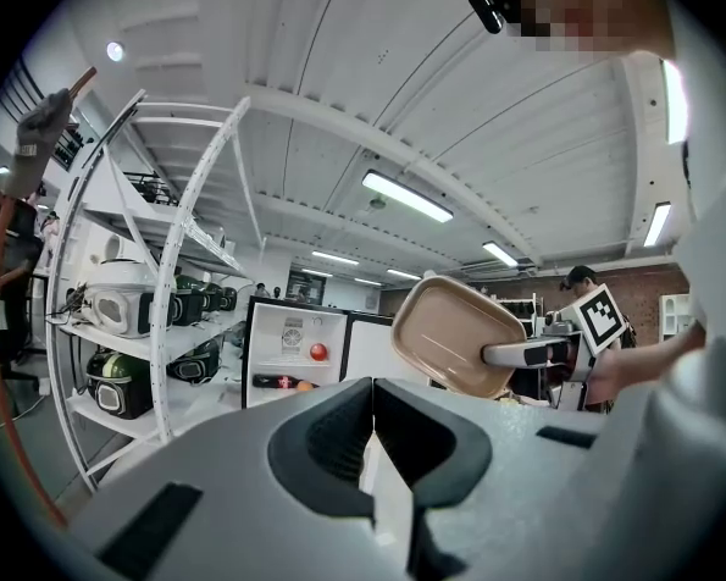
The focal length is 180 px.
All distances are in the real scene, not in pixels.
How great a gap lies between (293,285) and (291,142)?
135.97 inches

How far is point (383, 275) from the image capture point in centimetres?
492.0

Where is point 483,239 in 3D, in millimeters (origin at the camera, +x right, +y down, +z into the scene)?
(2285, -962, 3042)

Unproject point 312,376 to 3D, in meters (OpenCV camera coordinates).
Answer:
(-0.258, 0.443, 0.883)

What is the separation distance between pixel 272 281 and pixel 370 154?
3.98 metres

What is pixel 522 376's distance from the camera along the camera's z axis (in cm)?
19.3

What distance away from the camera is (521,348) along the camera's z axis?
0.545 ft

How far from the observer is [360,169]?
6.434 ft

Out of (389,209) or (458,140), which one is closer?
(458,140)

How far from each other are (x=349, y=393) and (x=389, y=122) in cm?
197.0

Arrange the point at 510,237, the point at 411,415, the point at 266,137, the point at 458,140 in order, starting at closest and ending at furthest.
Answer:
the point at 411,415
the point at 458,140
the point at 266,137
the point at 510,237

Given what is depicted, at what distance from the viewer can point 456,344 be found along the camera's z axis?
0.22 metres

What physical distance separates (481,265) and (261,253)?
4.46m

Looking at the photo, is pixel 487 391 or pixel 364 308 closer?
pixel 487 391

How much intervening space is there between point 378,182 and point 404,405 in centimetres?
197.3

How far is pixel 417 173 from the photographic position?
1.66 m

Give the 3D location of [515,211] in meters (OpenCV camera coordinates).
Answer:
(2.158, -1.121, 2.034)

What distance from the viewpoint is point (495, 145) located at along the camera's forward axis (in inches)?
47.16

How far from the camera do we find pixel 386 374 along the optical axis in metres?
0.64

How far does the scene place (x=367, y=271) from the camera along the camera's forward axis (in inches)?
192.57

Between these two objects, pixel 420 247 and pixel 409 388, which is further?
pixel 420 247

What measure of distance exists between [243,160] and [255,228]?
112.8 cm

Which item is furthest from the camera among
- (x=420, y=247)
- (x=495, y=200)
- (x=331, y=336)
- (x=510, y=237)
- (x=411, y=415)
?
(x=420, y=247)
